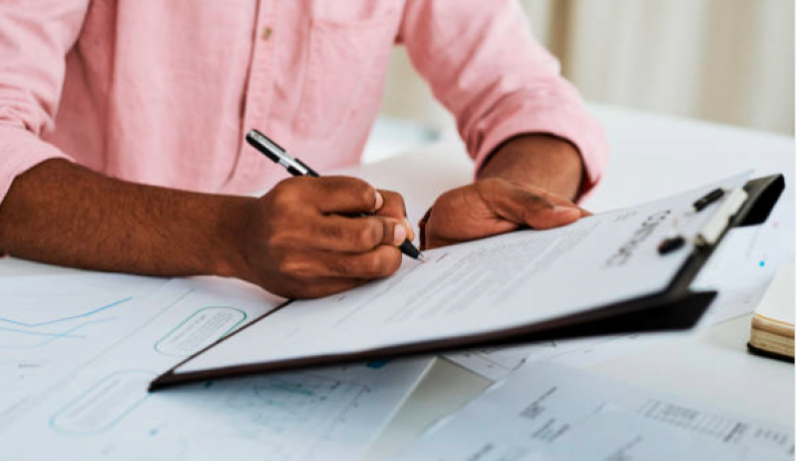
Operator: Which object, the document at (481, 285) or the black pen at (304, 170), has more distance to the camera? Answer in a sentence.
Robot: The more distant is the black pen.
Operator: please estimate depth for the clipboard
Roughly is fine. Tell me briefly.
Robot: 44 cm, roughly.
Operator: Please estimate the real-world length of the clipboard, taking its longest visible dimension. Roughly is fine. Tell me briefly.
Robot: Best guess, 24 cm.
Operator: I need the length of the document at (481, 285). Roughly is fine. Tell me briefly.
Robot: About 26 cm.
Operator: Please determine how far apart the black pen at (304, 170) and the document at (481, 285) are. Roughly is fine. Tell me briefly.
Robot: Estimated: 17 cm.
